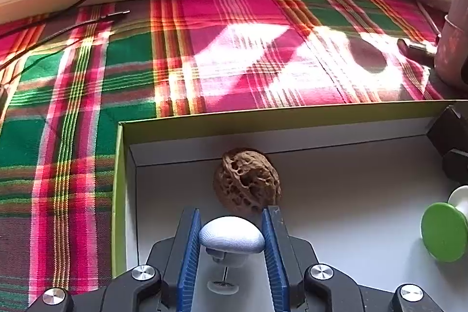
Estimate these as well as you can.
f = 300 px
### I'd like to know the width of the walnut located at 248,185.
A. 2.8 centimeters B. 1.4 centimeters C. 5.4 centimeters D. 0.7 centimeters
A. 2.8 centimeters

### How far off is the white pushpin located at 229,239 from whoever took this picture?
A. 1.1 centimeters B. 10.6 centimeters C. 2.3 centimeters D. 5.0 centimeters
B. 10.6 centimeters

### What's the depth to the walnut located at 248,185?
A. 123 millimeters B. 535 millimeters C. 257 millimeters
A. 123 millimeters

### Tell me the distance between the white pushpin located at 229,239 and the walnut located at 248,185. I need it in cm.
2.6 centimeters

